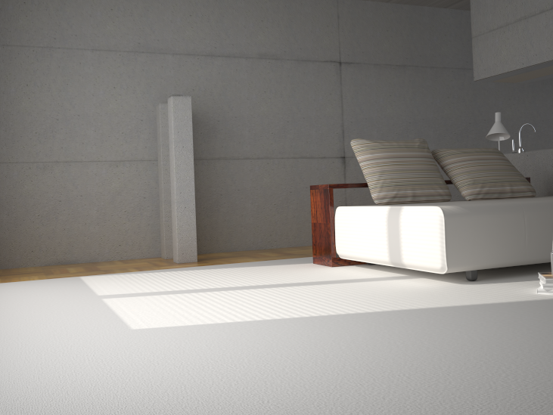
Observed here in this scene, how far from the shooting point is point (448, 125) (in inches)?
357

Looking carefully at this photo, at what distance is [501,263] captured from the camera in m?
4.46

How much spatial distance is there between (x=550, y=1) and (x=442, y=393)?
6053 mm

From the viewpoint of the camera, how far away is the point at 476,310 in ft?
11.2

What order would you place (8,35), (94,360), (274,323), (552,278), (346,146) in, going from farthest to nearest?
1. (346,146)
2. (8,35)
3. (552,278)
4. (274,323)
5. (94,360)

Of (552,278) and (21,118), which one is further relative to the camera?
(21,118)

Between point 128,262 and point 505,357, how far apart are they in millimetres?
5252

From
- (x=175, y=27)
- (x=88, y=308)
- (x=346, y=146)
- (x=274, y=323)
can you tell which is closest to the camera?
(x=274, y=323)

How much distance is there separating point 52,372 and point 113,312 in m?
1.33

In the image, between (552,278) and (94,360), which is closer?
(94,360)

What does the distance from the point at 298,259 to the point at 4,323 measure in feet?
10.7

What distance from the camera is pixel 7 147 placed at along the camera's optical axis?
708 centimetres

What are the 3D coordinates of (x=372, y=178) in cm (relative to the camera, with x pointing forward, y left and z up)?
(568, -82, 25)

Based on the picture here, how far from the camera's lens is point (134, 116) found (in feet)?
24.7

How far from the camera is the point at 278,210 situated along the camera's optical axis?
8.16 meters

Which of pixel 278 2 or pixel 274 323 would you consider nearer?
pixel 274 323

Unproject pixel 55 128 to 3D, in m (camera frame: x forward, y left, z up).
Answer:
(7.24, 2.34, 0.85)

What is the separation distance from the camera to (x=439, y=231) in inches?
170

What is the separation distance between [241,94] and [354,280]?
382 centimetres

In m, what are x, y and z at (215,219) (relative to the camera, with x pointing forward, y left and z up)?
(7.87, 0.70, -0.14)

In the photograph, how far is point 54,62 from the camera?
7230mm

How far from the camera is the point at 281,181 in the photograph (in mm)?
8174

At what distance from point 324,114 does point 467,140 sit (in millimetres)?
2217
